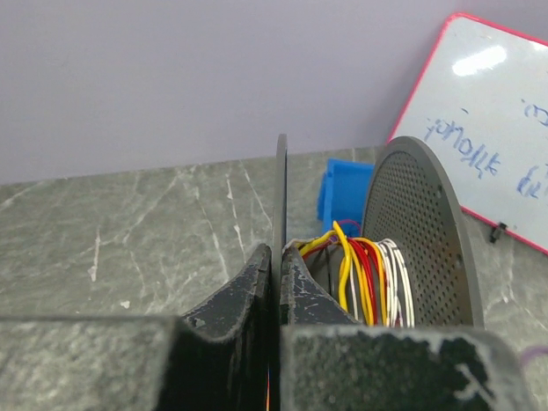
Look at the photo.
Tell me how far into the scene the point at (17,342) sits, measured from the camera. Use cm. Number only. 3.4
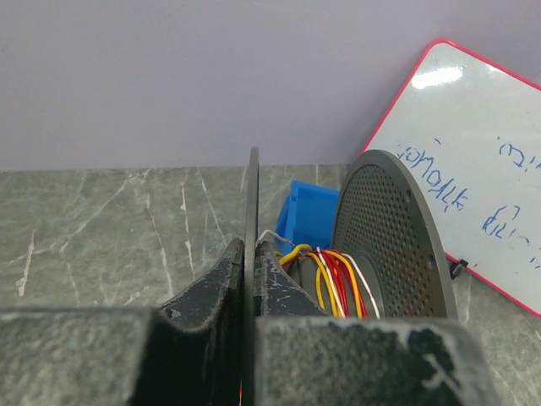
Tell me how far into the scene the point at (67,88) sits, measured from the camera. Use cm. Number only. 51.1
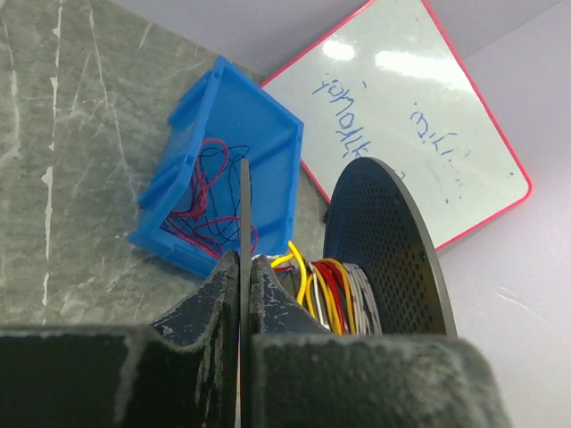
Tell me how far into the scene the point at (546,124) sits, measured from the camera. Use cm. Number only. 67.0
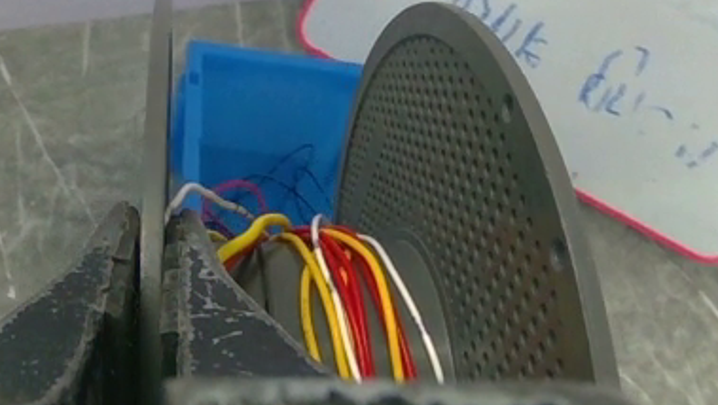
Tell me how far into the scene the point at (141,4) sits, measured from the camera. Use cm. Number only. 72.6
